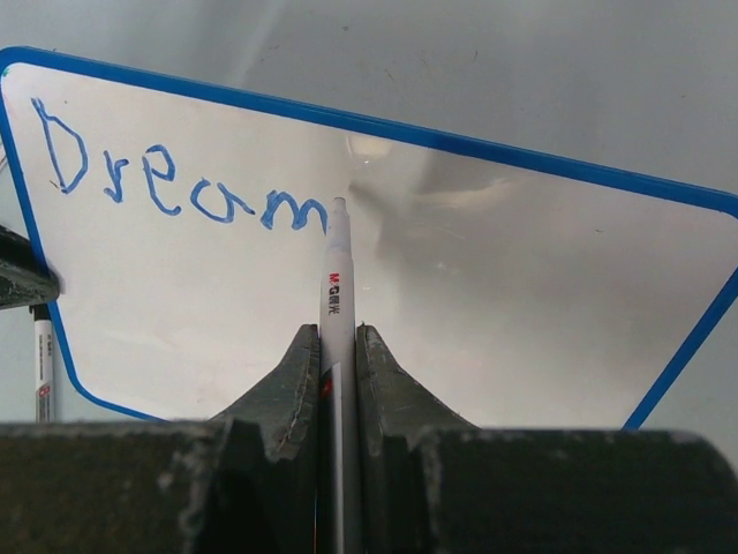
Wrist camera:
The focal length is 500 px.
The distance between the lens and the marker seen at <338, 289> is 14.3 centimetres.
Along the camera's viewing axis, point <640, 368> is 20.2 centimetres out.
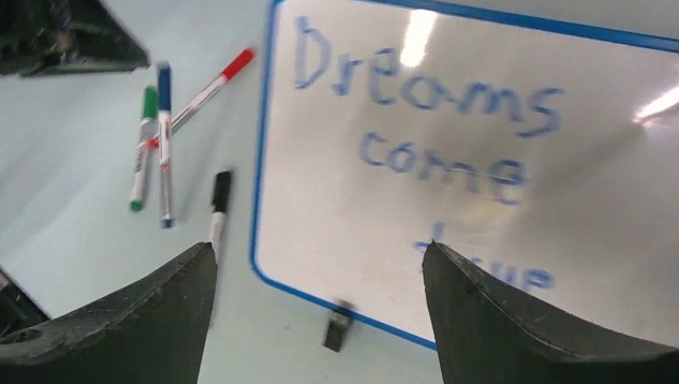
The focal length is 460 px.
The distance between the lens and the green marker seen at <143, 145> is 44.2 centimetres.
Along the camera's viewing axis, point <617, 41> is 21.5 centimetres out.
